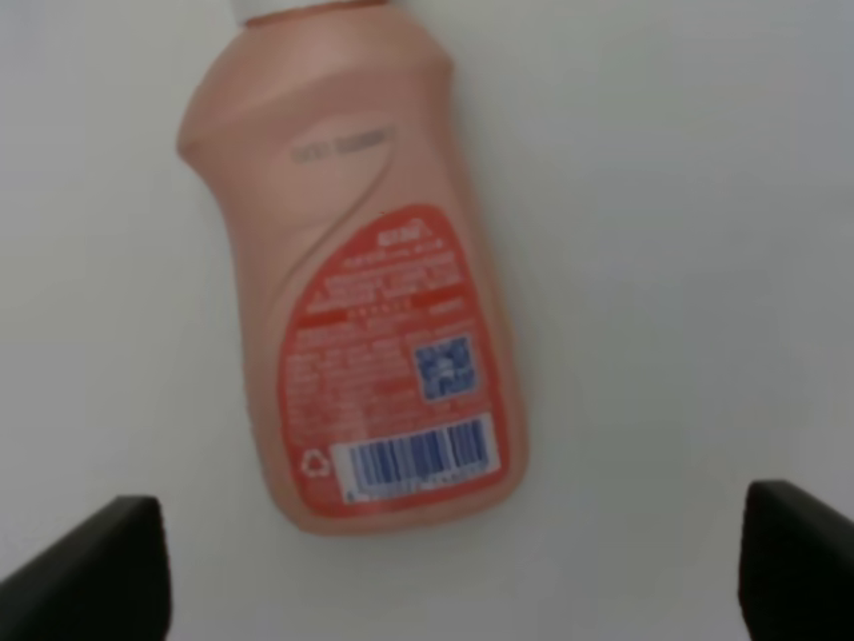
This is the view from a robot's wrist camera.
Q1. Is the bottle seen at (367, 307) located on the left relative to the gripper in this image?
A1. yep

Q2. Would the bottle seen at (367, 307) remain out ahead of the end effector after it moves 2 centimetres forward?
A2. yep

